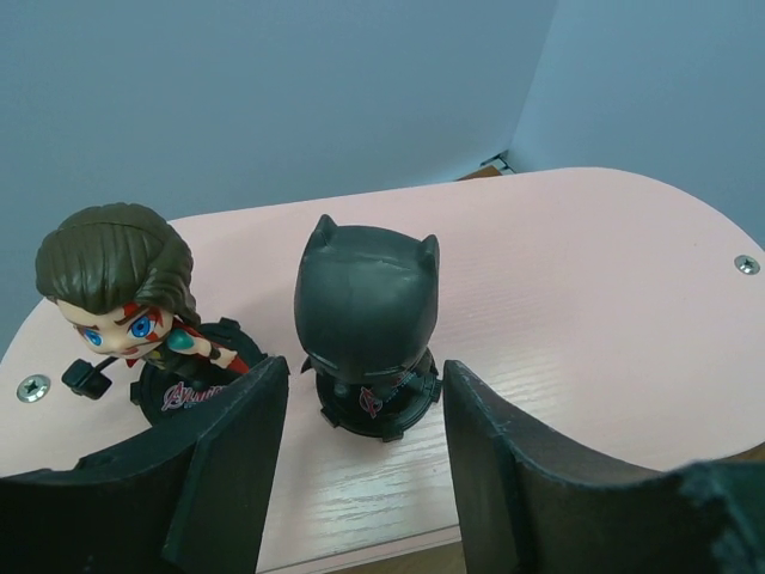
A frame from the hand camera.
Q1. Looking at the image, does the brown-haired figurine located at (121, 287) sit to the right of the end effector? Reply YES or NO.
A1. NO.

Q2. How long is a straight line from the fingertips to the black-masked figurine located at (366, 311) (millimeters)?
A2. 33 mm in a straight line.

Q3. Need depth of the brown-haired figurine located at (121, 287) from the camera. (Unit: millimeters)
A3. About 129 mm from the camera.

